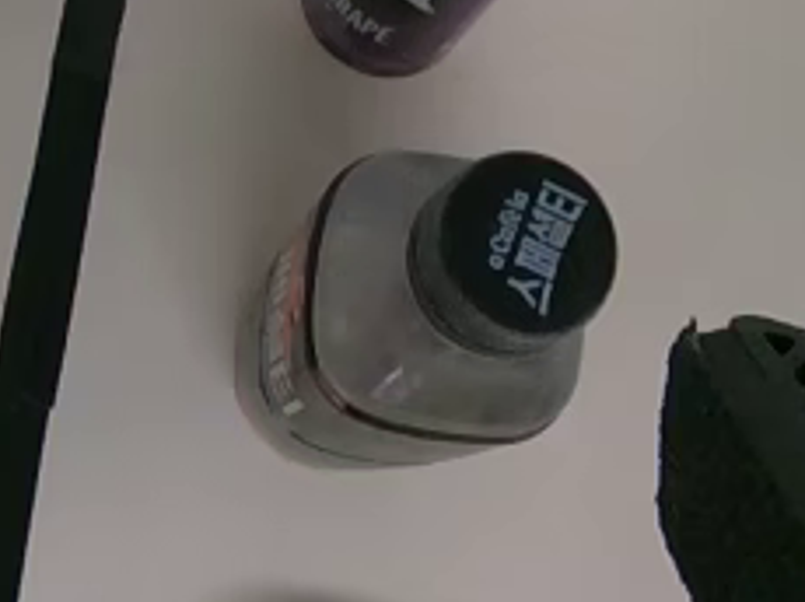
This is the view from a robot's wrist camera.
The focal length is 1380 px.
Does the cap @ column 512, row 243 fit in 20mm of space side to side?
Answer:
No.
